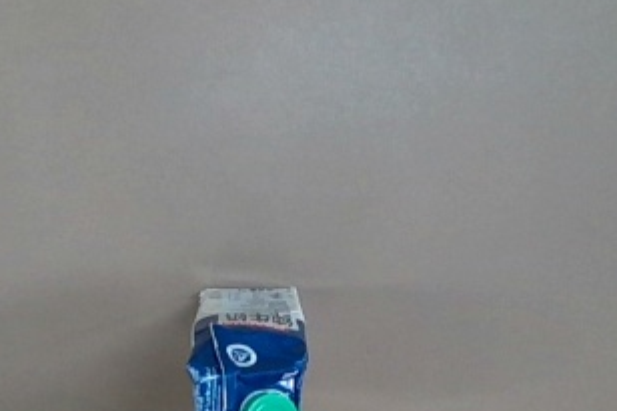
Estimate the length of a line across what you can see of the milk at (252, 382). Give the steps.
True size ≈ 5.8 cm
Endpoints: (195, 382), (301, 382)
Size in the image = 301 − 195 = 106 px
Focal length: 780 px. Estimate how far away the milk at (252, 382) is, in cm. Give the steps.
Depth = focal length × true size ÷ size in the image = 780 × 5.8 ÷ 106 = 42.7 cm
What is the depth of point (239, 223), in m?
0.60
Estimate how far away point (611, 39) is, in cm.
57.7
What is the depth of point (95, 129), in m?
0.59
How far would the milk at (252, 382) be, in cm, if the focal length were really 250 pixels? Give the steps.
Depth = focal length × true size ÷ size in the image = 250 × 5.8 ÷ 106 = 13.7 cm
